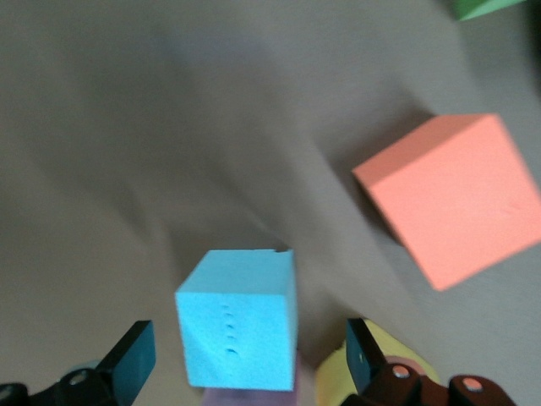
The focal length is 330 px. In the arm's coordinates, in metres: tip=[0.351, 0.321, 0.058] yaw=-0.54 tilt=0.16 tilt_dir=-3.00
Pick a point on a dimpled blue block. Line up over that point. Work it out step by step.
Dimpled blue block: at (237, 298)
Where the gripper would land: (251, 322)
Offset right in the picture ≈ -0.007 m
Offset up in the picture ≈ 0.013 m
Picture right, in the arm's axes = (cos(yaw), sin(yaw)) = (cos(-0.54), sin(-0.54)) = (0.858, -0.514)
Picture up, in the arm's axes = (-sin(yaw), cos(yaw)) = (0.514, 0.858)
Move = offset right × picture right + offset up × picture up = -0.007 × (0.858, -0.514) + 0.013 × (0.514, 0.858) = (0.001, 0.015) m
New position = tip + move = (0.351, 0.321) + (0.001, 0.015) = (0.352, 0.336) m
Length of the move = √(0.001² + 0.015²) = 0.015 m
Lined up before the move (within 0.02 m)? 0.015 < 0.02, so yes
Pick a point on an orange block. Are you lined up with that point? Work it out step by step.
Orange block: at (453, 188)
Where the gripper would land: (251, 322)
Offset right in the picture ≈ 0.091 m
Offset up in the picture ≈ 0.068 m
Picture right, in the arm's axes = (cos(yaw), sin(yaw)) = (cos(-0.54), sin(-0.54)) = (0.858, -0.514)
Picture up, in the arm's axes = (-sin(yaw), cos(yaw)) = (0.514, 0.858)
Move = offset right × picture right + offset up × picture up = 0.091 × (0.858, -0.514) + 0.068 × (0.514, 0.858) = (0.113, 0.012) m
New position = tip + move = (0.351, 0.321) + (0.113, 0.012) = (0.464, 0.333) m
Length of the move = √(0.113² + 0.012²) = 0.114 m
Lined up (within 0.02 m)? 0.114 ≥ 0.02, so no
